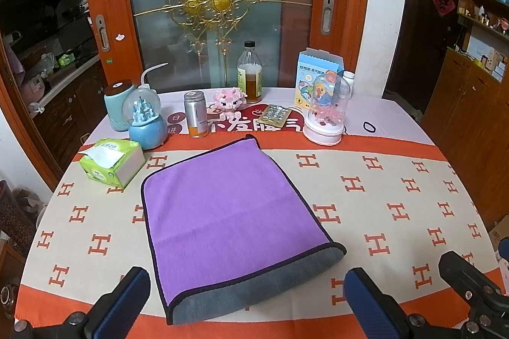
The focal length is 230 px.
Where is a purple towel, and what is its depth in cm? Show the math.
Location: (223, 220)
Edges: (152, 258), (305, 200)
Apparent size = sqrt((305 - 152)^2 + (258 - 200)^2) = 164 px
True size: about 29.3 cm
Depth = focal length * true size / apparent size = 230 * 29.3 / 164 = 41.1 cm
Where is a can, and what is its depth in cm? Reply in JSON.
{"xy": [195, 114], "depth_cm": 51.4}
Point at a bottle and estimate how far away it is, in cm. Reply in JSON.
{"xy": [250, 78], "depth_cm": 60.7}
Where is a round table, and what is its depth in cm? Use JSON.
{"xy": [415, 212], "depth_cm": 41.4}
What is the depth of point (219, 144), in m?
0.541
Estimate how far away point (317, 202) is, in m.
0.434
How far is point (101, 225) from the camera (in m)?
0.402
